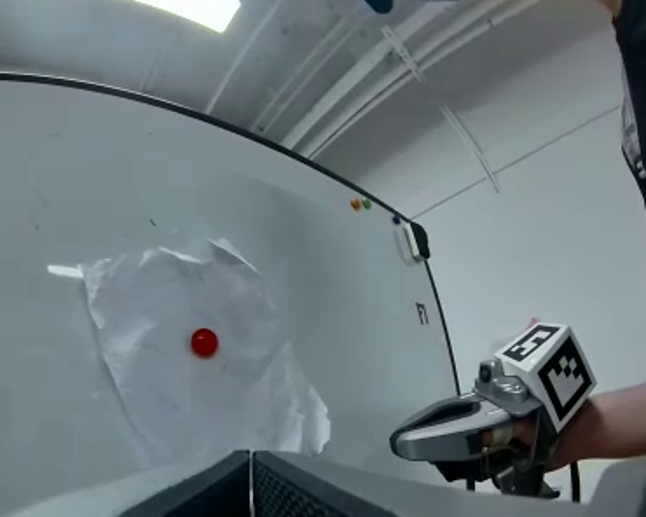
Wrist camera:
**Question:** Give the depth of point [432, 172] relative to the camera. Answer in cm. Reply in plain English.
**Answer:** The distance from the camera to point [432, 172] is 170.3 cm.

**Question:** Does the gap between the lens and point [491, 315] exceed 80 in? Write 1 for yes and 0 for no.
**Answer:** 0

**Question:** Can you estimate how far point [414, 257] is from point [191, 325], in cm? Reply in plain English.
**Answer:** A string stretched from point [191, 325] to point [414, 257] would measure 68.7 cm.

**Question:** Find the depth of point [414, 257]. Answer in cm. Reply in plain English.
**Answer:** Along the camera's viewing axis, point [414, 257] is 79.9 cm out.

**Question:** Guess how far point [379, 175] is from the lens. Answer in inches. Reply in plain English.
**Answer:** Point [379, 175] lies at roughly 76.6 in from the camera.

